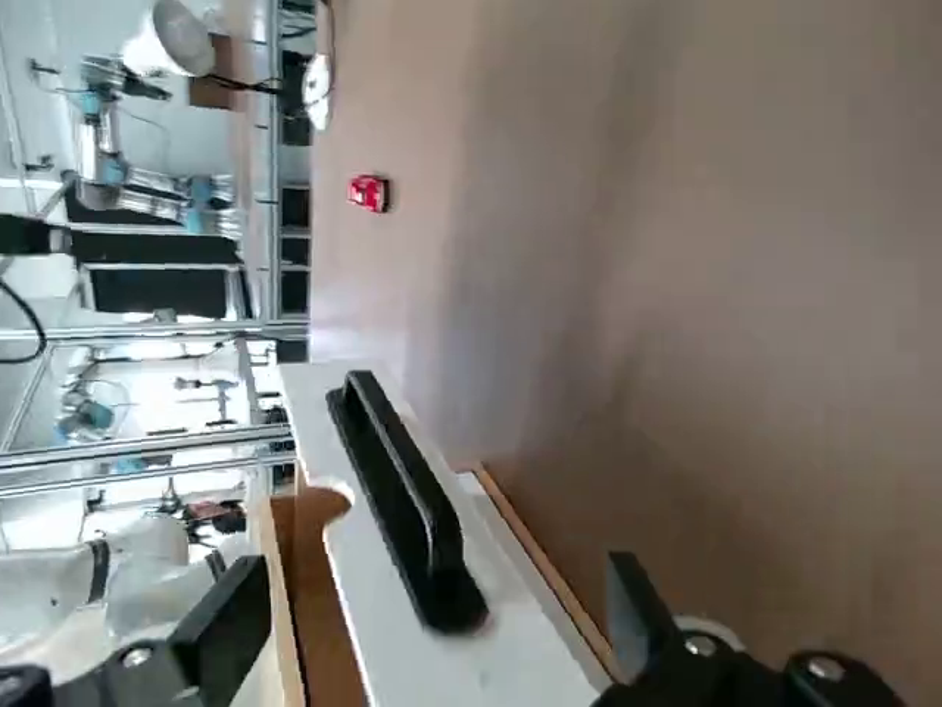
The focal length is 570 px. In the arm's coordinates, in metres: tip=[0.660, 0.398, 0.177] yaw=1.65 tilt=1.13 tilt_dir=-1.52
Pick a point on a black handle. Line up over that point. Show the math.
Black handle: pixel (406, 503)
Where the gripper would land: (853, 469)
Error right in the picture ≈ -0.116 m
Error up in the picture ≈ -0.027 m
Picture right, in the arm's axes = (cos(yaw), sin(yaw)) = (cos(1.65), sin(1.65)) = (-0.079, 0.997)
Picture up, in the arm's axes = (-sin(yaw), cos(yaw)) = (-0.997, -0.079)
Move = error right × picture right + error up × picture up = -0.116 × (-0.079, 0.997) + (-0.027) × (-0.997, -0.079) = (0.036, -0.114) m
Target = tip + move = (0.660, 0.398) + (0.036, -0.114) = (0.696, 0.284) m
Length of the move = √(0.036² + (-0.114)²) = 0.120 m
Lined up already (within 0.02 m)? 0.120 ≥ 0.02, so no
